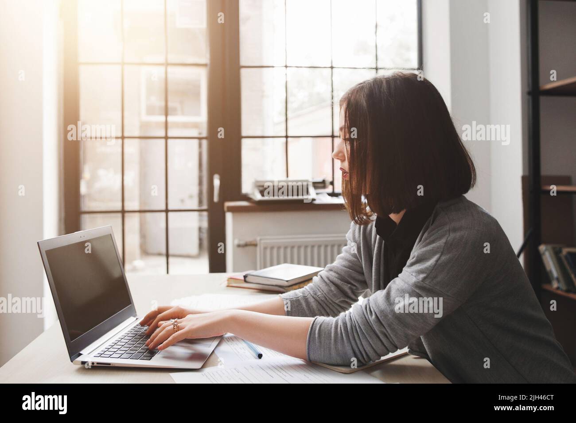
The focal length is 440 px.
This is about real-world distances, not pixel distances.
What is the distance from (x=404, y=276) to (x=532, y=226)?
1.79 meters

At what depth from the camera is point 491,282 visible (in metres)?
0.87

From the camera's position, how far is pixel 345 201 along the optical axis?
1.19 m

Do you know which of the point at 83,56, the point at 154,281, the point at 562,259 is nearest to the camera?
the point at 154,281

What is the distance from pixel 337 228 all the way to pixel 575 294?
124 cm

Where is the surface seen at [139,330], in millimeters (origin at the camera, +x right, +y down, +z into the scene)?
(-338, 271, 1000)

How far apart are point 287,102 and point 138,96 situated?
91 cm

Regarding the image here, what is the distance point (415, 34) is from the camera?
2912 mm

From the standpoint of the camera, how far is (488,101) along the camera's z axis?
2.67 m

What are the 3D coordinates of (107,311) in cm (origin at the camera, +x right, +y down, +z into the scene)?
(-40, 22, 98)

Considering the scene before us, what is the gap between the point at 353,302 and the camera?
121 centimetres

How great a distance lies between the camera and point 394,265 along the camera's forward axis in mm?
1044

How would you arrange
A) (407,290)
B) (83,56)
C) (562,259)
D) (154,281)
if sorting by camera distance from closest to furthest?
(407,290), (154,281), (562,259), (83,56)

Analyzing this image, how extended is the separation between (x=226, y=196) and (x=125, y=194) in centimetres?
61

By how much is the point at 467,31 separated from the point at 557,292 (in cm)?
158

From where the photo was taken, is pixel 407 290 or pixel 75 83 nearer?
pixel 407 290

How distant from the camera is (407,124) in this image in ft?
2.94

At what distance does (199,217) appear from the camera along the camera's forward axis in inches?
108

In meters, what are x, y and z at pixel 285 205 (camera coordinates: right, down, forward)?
(-0.02, -0.04, 2.52)

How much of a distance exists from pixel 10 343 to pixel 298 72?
2.25 meters

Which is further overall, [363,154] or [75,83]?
[75,83]

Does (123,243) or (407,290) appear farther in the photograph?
(123,243)

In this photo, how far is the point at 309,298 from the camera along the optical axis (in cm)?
113
